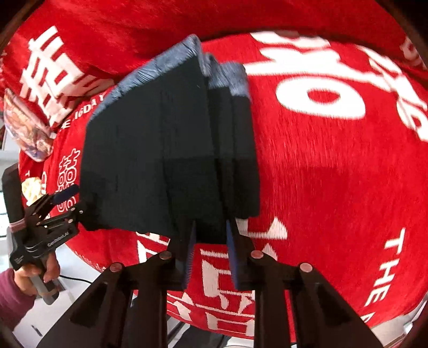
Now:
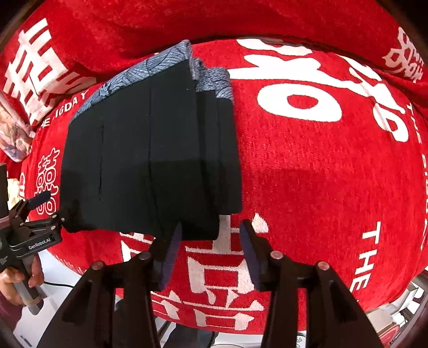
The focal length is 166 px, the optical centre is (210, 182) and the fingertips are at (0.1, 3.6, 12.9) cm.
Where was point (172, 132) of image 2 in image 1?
[185, 131]
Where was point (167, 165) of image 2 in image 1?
[179, 165]
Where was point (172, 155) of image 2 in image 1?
[184, 155]
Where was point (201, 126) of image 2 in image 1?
[215, 124]
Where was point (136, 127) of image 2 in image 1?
[149, 126]
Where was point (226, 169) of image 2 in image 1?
[242, 169]
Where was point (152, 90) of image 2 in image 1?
[163, 89]
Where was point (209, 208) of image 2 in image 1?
[223, 210]
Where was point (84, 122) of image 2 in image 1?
[100, 123]
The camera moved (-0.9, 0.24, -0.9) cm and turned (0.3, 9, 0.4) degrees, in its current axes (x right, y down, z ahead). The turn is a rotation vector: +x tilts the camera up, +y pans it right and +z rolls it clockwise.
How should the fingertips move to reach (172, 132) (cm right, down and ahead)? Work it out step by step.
Same point in image 1: (185, 131)
Lens distortion: small
Corrected for the turn = (185, 131) rotated by (-0.3, -9, -0.4) degrees = (157, 130)
Shift in x = 157 - 172 = -15 px
Pixels from centre = 157 - 210 = -53 px
Depth = (focal length * move right - pixels from centre * move ahead) / shift = (166 * (-0.9) - (-53) * (-0.9)) / (-15) = (-149.4 - 47.7) / (-15) = -197.1 / (-15) = 13.1 cm
Right of the camera ~ -3.1 cm
Down from the camera ~ -4.1 cm
Offset = (right, down, depth) - fingertips = (-3.1, -4.1, 13.1) - (0.1, 3.6, 12.9) = (-3.2, -7.7, 0.2) cm
Between the fingers? no
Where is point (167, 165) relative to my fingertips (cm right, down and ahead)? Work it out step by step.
Same point in image 1: (179, 165)
Lens distortion: small
Corrected for the turn = (179, 165) rotated by (-0.3, -9, -0.4) degrees = (151, 165)
Shift in x = 151 - 167 = -16 px
Pixels from centre = 151 - 210 = -59 px
Depth = (focal length * move right - pixels from centre * move ahead) / shift = (166 * (-0.9) - (-59) * (-0.9)) / (-16) = (-149.4 - 53.1) / (-16) = -202.5 / (-16) = 12.7 cm
Right of the camera = (x - centre x) * depth / focal length = (167 - 210) * 12.7 / 166 = -3.3 cm
Down from the camera = (y - centre y) * depth / focal length = (165 - 182) * 12.7 / 166 = -1.3 cm
Offset = (right, down, depth) - fingertips = (-3.3, -1.3, 12.7) - (0.1, 3.6, 12.9) = (-3.4, -4.9, -0.2) cm
Between the fingers? no
